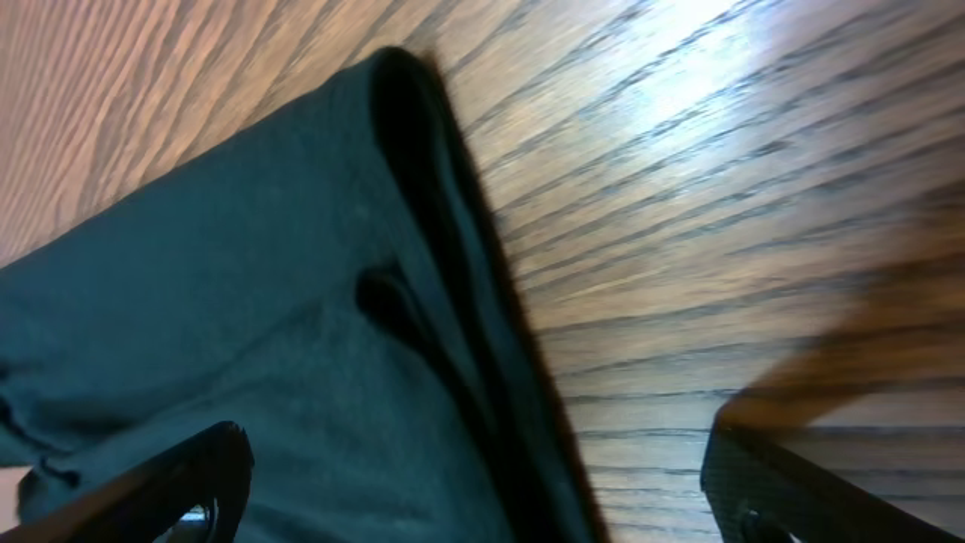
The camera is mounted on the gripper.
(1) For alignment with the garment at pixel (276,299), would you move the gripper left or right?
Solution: left
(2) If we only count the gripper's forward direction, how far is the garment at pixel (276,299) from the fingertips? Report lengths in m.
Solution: 0.06
